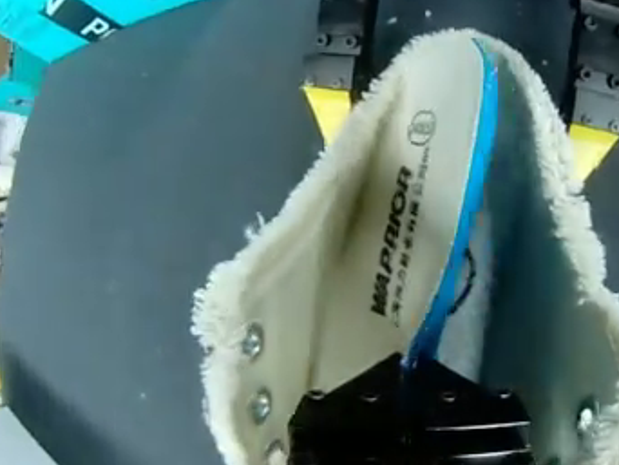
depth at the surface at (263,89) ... 8 inches
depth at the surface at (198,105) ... 9 inches
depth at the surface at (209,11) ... 9 inches
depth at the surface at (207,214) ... 8 inches
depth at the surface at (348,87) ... 5 inches
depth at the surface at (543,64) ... 6 inches
